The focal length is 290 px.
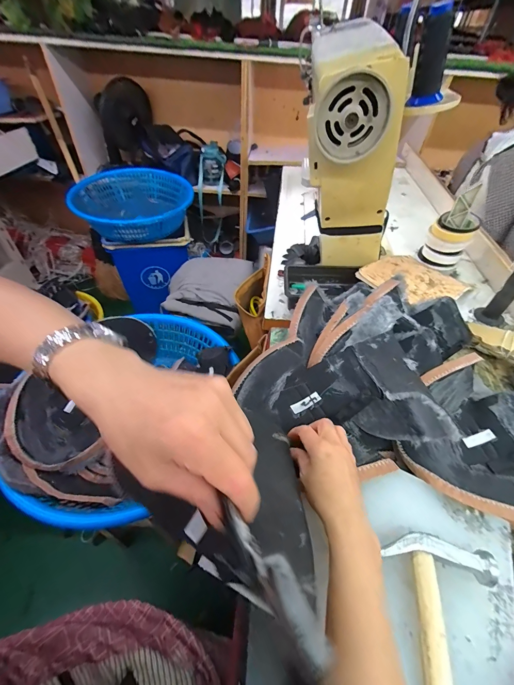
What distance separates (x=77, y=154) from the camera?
2.01 meters

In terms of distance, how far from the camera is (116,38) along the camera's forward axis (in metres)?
1.37

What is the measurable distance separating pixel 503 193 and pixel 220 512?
1.05 meters

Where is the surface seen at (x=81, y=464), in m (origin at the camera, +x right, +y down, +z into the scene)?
(-0.370, 0.258, 0.605)

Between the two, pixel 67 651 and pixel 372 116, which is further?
pixel 372 116

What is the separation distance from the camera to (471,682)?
0.25m

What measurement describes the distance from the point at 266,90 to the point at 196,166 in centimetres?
47.1

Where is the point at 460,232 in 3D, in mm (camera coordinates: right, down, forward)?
(490, -264, 691)

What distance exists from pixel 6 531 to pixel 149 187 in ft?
5.29

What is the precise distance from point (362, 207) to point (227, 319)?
22.42 inches

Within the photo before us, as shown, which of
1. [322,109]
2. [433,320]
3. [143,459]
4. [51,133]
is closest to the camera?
[143,459]

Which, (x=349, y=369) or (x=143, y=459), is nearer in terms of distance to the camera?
(x=143, y=459)

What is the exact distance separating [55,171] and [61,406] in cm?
183.3

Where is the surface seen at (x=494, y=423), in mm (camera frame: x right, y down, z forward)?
(350, 119, 423)

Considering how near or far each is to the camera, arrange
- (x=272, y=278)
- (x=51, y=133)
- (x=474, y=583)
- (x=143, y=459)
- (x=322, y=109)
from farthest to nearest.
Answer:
1. (x=51, y=133)
2. (x=272, y=278)
3. (x=322, y=109)
4. (x=474, y=583)
5. (x=143, y=459)

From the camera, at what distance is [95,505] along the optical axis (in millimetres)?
563

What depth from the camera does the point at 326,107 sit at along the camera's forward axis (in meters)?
0.43

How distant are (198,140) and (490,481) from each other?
1937 mm

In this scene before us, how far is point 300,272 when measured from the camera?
701 mm

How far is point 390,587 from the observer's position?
0.954ft

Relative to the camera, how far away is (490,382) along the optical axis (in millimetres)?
537

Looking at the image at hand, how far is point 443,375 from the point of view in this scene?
0.44 m

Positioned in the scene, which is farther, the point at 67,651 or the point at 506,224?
the point at 506,224
